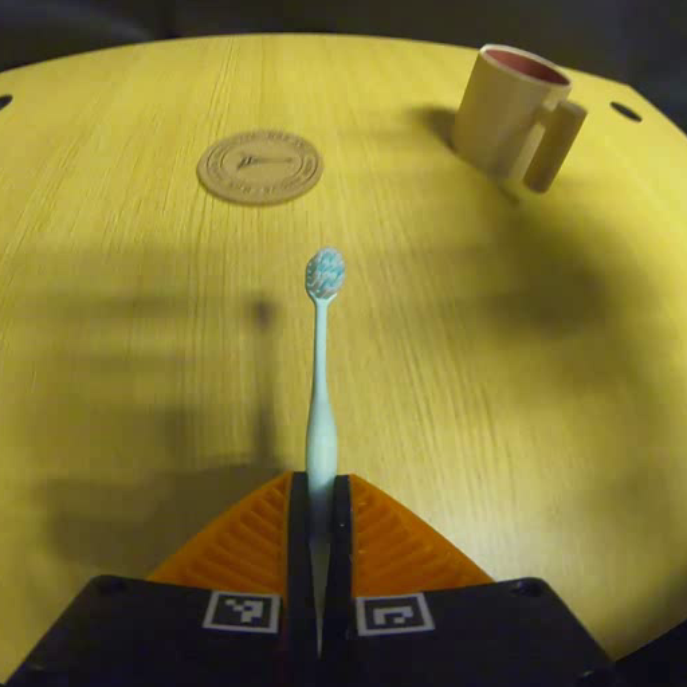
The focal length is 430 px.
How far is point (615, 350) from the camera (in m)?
0.223
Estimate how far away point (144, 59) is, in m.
0.413
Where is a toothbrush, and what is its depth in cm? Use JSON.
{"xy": [322, 281], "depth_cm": 17.3}
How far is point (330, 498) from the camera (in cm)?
12.6
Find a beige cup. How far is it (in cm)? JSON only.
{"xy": [519, 122], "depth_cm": 26.9}
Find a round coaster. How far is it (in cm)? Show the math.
Location: (256, 169)
Edge pixels: (197, 167), (321, 167)
Apparent size = 321 - 197 = 124 px
True size: about 8.9 cm
Depth = focal length * true size / apparent size = 430 * 8.9 / 124 = 30.9 cm
